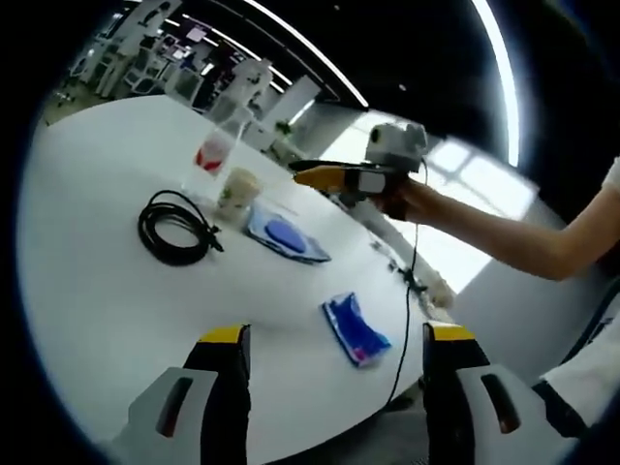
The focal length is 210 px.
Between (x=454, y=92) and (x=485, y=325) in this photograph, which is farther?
(x=454, y=92)

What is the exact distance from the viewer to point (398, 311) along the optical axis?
0.65 m

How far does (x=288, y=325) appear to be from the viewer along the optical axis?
257 mm

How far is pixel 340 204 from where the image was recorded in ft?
8.87

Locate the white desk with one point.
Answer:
(87, 252)

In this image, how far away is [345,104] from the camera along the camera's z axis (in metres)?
4.88

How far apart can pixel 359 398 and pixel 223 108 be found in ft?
7.76

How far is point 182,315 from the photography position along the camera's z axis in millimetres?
151

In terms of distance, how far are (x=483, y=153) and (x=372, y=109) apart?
292.2 centimetres

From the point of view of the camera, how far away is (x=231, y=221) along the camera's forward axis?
0.34m

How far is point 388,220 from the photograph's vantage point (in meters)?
2.86

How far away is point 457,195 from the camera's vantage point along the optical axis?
2.31 metres

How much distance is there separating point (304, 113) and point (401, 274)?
561.2 cm

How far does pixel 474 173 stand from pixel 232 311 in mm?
3050

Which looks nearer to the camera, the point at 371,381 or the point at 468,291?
the point at 371,381

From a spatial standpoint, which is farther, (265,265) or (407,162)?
(265,265)

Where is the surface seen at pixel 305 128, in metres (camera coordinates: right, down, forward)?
(-0.747, -3.248, 5.389)

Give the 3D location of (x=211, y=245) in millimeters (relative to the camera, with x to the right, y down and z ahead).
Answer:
(-158, 9, 239)
